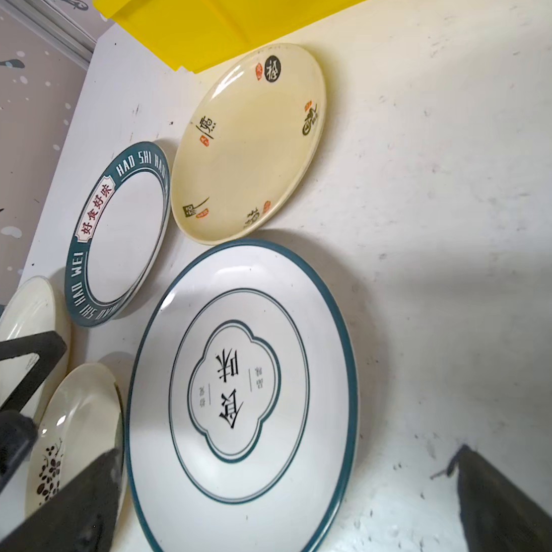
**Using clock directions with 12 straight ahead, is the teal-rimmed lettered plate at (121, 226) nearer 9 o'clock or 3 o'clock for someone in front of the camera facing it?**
3 o'clock

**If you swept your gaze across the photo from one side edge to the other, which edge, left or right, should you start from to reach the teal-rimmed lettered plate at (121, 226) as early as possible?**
Left

